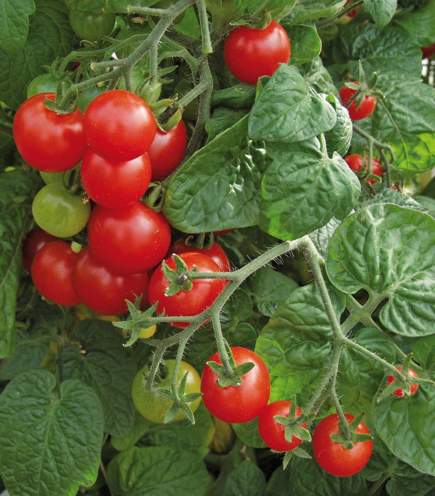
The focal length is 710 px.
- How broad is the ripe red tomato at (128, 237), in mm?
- 30 mm or so.
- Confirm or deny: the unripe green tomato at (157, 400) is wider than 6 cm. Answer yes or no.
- no
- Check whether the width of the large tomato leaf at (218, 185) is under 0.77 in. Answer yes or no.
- no
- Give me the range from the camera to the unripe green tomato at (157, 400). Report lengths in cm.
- It's roughly 27.8 cm from the lens.
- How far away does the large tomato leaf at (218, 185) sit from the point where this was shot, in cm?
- It's 26.5 cm away.
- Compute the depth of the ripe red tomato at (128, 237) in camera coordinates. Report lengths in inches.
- Maybe 10.1 in.
